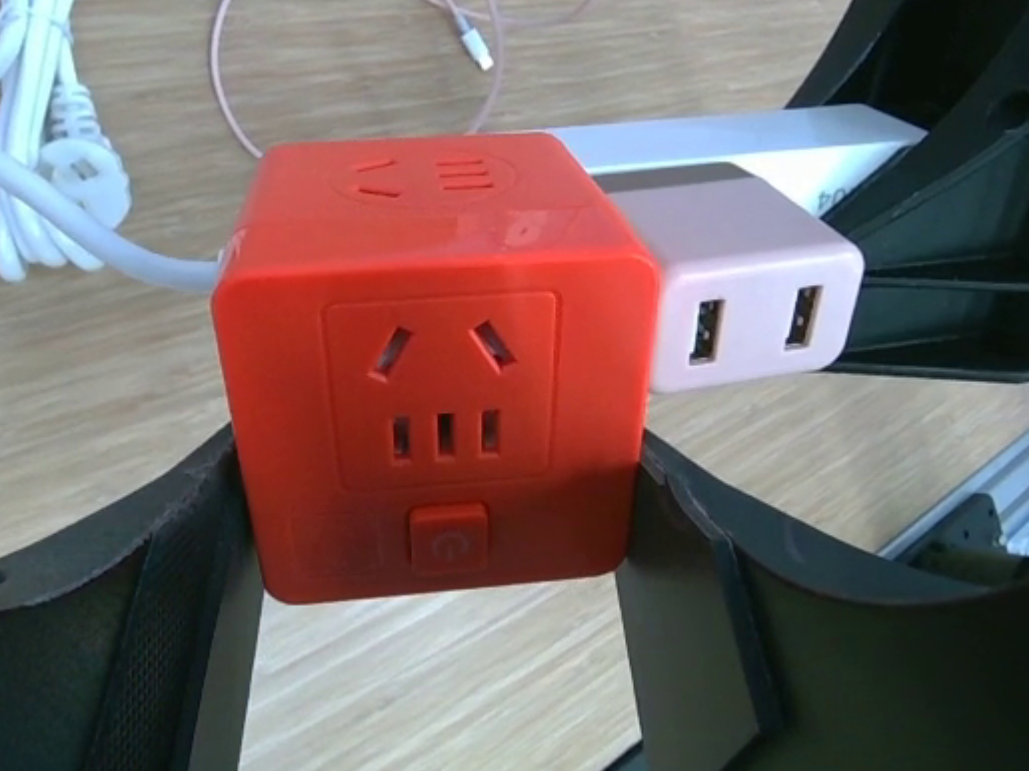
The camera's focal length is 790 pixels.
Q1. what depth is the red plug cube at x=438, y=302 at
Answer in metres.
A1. 0.101 m

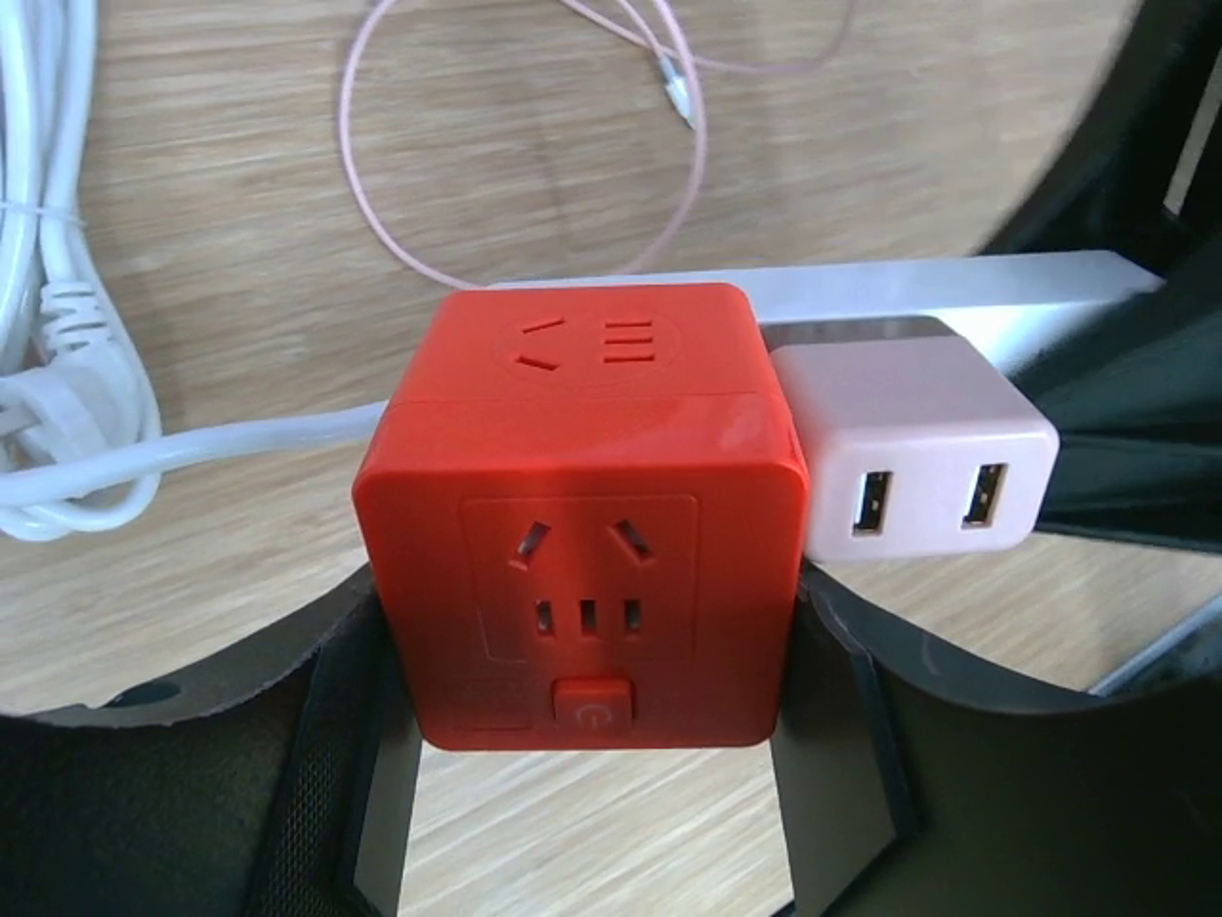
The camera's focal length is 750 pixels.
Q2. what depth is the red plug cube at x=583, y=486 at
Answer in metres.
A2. 0.095 m

